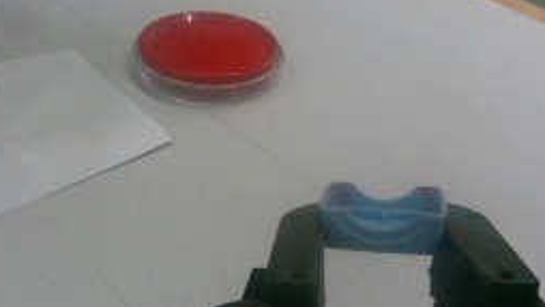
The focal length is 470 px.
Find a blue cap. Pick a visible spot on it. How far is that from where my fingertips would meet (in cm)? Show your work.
Where the fingertips would meet: pixel (375, 243), depth: about 11.2 cm
Blue cap: pixel (383, 220), depth: about 9.7 cm
Forward = object depth - fingertip depth = 9.7 - 11.2 = -1.5 cm
Right of the fingertips: about 0.0 cm
Down from the fingertips: about -0.6 cm
Straight-line distance = sqrt(forward^2 + right^2 + down^2) = sqrt((-1.5)^2 + 0.0^2 + (-0.6)^2) = 1.6 cm
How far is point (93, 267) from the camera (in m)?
0.17
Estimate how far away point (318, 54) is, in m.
0.29
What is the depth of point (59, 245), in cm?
16.9
